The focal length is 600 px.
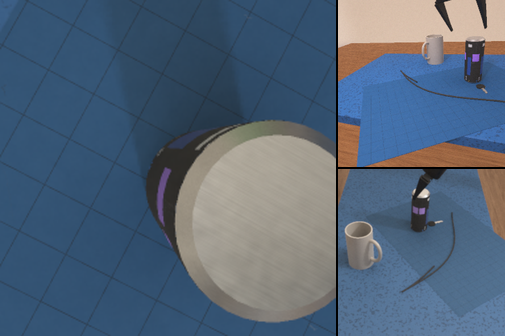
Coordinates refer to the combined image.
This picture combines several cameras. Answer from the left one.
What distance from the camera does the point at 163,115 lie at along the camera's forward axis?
28.7 centimetres

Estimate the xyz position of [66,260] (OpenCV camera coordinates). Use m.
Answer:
(-0.047, 0.042, 0.285)

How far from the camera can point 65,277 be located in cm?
28.5

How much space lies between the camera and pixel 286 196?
0.513 ft

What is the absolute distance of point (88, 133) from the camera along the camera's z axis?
28.4 cm

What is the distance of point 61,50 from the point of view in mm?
281

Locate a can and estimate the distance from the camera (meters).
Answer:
[261,216], 0.156 meters

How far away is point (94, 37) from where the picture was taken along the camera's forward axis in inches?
11.10

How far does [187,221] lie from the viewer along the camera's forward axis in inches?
6.11

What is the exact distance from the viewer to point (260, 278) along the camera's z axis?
156 mm
